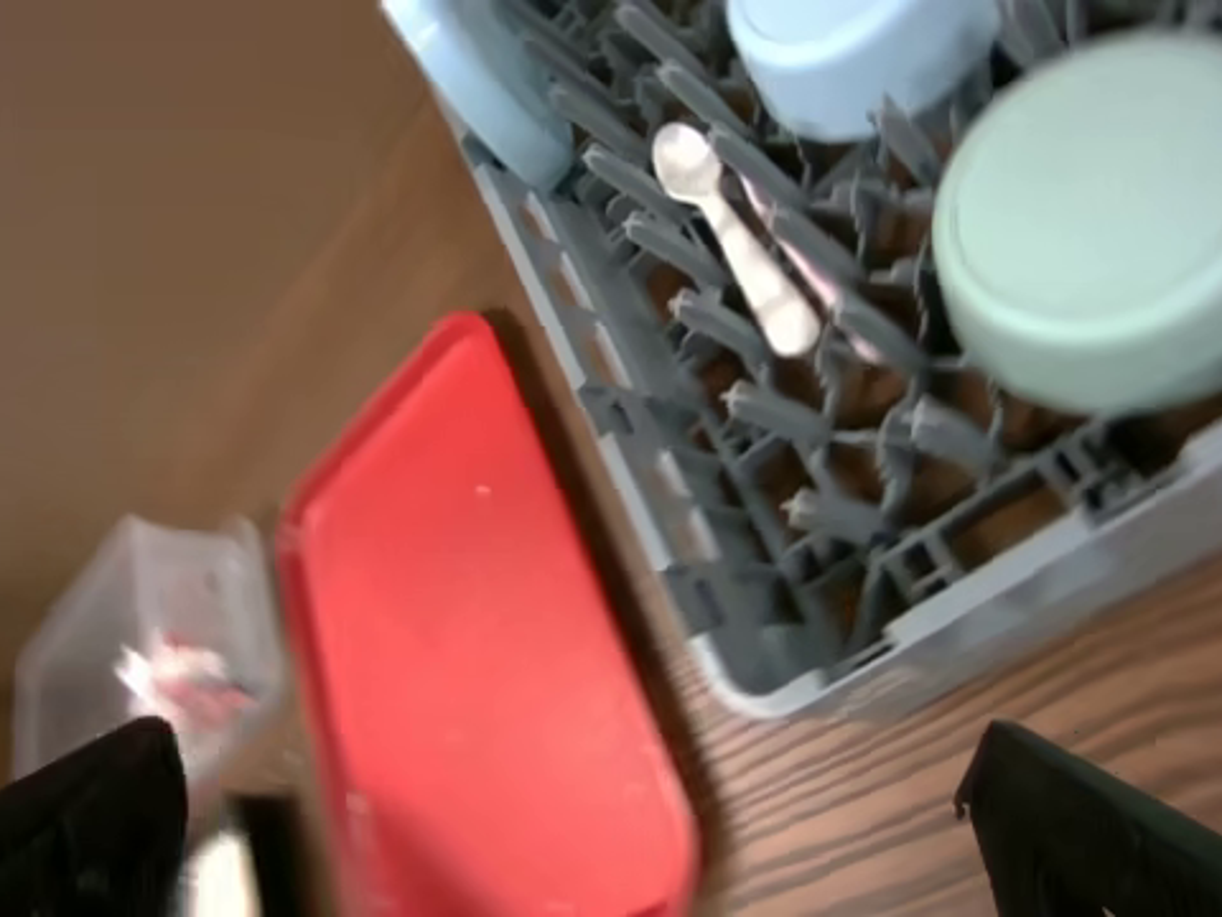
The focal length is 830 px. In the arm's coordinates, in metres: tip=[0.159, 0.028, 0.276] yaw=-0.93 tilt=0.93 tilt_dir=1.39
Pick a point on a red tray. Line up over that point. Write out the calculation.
Red tray: at (502, 788)
Where the gripper would land: (1102, 664)
Gap right in the image ≈ -0.322 m
Gap up in the image ≈ -0.085 m
Image right, in the arm's axes = (cos(yaw), sin(yaw)) = (cos(-0.93), sin(-0.93)) = (0.598, -0.802)
Image up, in the arm's axes = (-sin(yaw), cos(yaw)) = (0.802, 0.598)
Move = gap right * image right + gap up * image up = -0.322 * (0.598, -0.802) + (-0.085) * (0.802, 0.598) = (-0.261, 0.207) m
Goal = tip + move = (0.159, 0.028) + (-0.261, 0.207) = (-0.102, 0.235) m
Length of the move = sqrt((-0.261)^2 + 0.207^2) = 0.333 m
Lined up before moving (within 0.02 m)? 0.333 >= 0.02, so no
